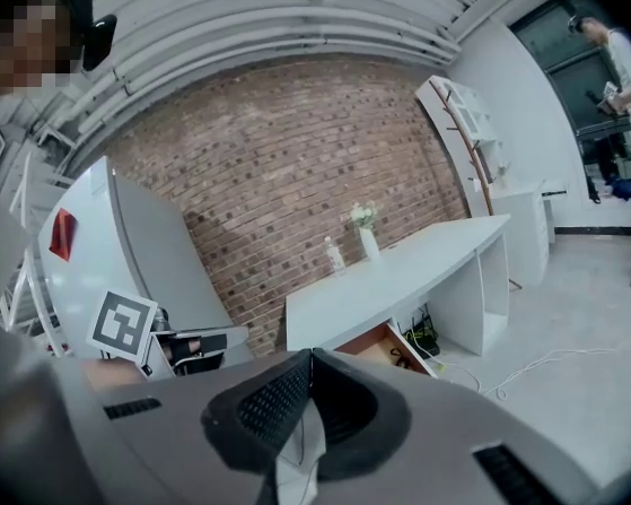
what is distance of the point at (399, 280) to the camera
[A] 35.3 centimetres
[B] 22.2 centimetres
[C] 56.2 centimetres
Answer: [C] 56.2 centimetres
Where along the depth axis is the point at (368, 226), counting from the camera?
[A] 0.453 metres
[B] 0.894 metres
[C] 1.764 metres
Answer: [B] 0.894 metres
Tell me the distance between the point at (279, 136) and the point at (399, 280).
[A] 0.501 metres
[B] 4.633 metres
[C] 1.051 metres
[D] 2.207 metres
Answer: [C] 1.051 metres
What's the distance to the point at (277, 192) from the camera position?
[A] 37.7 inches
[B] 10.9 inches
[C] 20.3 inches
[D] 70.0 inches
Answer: [A] 37.7 inches
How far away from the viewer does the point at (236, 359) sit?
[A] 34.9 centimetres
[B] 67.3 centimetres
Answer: [B] 67.3 centimetres
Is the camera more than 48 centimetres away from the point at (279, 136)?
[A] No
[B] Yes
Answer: [B] Yes
